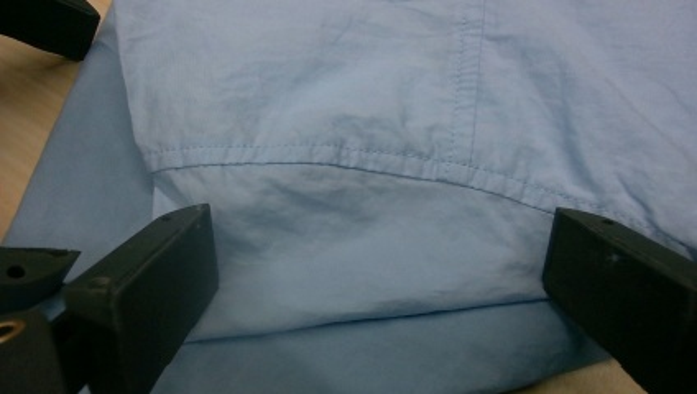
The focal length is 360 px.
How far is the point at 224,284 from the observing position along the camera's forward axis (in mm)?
87

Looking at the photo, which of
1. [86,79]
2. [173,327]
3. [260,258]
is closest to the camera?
[173,327]

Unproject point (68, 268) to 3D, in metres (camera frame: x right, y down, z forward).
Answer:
(-0.065, 0.017, 0.082)

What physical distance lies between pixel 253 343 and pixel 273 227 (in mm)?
28

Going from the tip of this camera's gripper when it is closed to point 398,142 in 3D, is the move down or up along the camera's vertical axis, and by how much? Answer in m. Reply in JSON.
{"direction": "up", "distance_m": 0.021}

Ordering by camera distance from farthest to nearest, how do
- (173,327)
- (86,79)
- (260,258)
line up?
(86,79) > (260,258) > (173,327)

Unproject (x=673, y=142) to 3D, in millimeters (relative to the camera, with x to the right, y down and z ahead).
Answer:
(88, -15, 96)

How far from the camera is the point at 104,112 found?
0.364ft

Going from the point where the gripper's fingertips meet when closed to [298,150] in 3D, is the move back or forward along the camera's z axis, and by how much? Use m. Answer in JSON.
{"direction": "back", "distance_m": 0.022}

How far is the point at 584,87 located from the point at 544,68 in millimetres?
12

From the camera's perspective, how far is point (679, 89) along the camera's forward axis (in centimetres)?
10.5

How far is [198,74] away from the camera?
97mm

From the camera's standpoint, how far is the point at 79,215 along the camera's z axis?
9.6cm

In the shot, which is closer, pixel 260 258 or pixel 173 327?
pixel 173 327

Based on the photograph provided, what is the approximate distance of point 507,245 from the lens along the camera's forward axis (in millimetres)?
88

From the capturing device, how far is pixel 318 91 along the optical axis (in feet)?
0.32

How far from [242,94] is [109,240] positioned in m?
0.05

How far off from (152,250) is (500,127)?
0.09 m

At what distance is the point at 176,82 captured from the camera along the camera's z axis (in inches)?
3.80

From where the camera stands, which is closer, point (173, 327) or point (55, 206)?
point (173, 327)

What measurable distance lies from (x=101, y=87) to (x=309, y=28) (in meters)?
0.07

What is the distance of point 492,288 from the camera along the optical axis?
8.5cm

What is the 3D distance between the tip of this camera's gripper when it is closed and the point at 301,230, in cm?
3.0

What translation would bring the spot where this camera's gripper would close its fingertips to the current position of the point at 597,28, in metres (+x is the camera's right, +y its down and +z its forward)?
(0.071, -0.061, 0.002)

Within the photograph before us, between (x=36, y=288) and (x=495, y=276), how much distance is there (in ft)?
0.35

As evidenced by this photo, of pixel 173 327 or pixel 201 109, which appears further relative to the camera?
pixel 201 109

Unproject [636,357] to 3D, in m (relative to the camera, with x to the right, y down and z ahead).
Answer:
(0.052, 0.029, 0.063)
